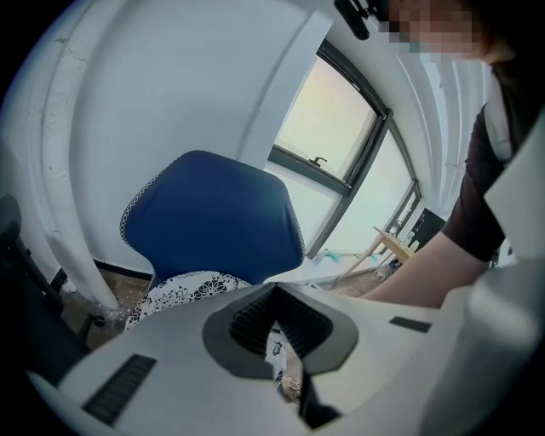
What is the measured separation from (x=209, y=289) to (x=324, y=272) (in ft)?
4.95

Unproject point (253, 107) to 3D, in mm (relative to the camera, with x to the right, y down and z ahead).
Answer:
(-64, -367, 347)

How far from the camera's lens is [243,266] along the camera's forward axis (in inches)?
13.70

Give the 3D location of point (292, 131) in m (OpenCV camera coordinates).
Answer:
(0.126, -0.552, 0.724)

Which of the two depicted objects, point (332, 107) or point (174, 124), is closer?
point (174, 124)

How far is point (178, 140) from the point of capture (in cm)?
32.9

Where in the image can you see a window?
(336,129)

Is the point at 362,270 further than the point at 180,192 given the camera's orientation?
Yes

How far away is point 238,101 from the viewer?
12.75 inches

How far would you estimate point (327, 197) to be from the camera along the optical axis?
3.485ft

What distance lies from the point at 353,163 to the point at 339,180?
25.3cm

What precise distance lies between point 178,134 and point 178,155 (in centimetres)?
6.9

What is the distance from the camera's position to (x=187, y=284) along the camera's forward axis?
0.30 meters

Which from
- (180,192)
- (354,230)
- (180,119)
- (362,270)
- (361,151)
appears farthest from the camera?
(362,270)

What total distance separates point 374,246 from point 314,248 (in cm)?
69.2

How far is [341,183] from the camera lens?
0.97m

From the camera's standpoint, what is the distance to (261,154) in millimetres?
432

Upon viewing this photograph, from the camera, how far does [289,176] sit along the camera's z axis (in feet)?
2.77
